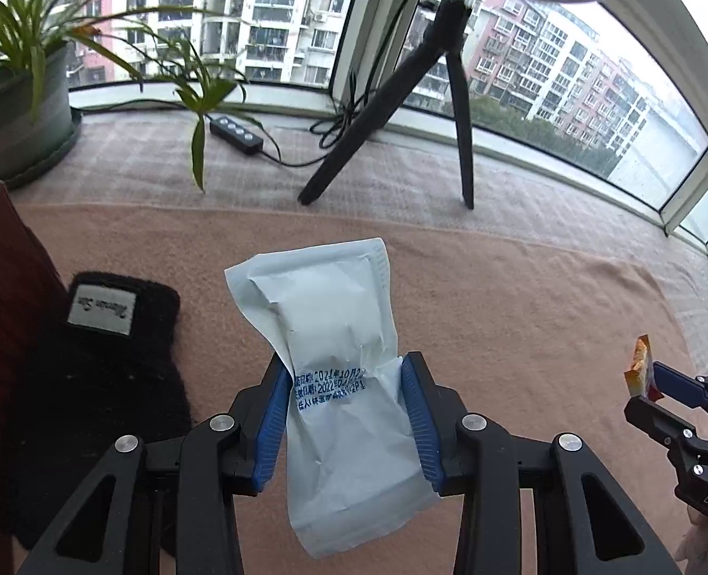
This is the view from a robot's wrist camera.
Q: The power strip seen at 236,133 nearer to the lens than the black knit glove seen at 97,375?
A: No
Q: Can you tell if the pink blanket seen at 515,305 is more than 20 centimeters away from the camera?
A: Yes
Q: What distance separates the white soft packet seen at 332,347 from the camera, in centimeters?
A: The depth is 12 centimeters.
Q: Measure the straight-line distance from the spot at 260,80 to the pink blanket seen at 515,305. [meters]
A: The distance is about 0.38 meters.
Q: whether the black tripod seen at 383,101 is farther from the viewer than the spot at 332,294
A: Yes
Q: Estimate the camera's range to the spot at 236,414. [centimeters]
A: It's roughly 8 centimeters from the lens.
